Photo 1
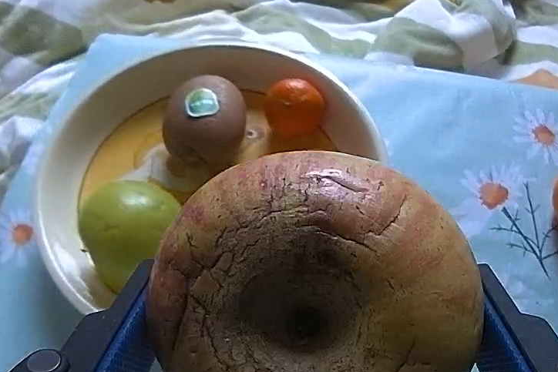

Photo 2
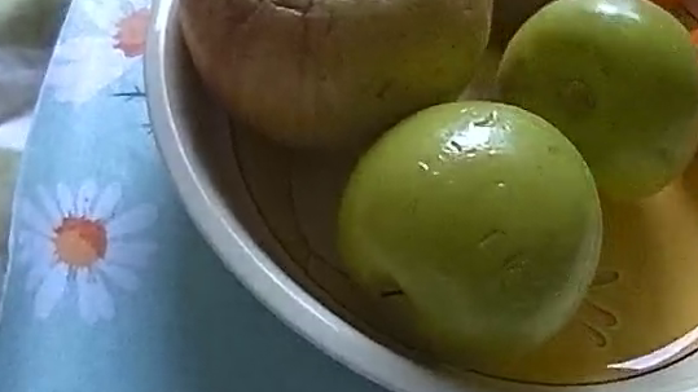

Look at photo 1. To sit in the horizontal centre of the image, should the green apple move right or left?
Right.
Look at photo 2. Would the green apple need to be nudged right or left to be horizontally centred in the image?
Left.
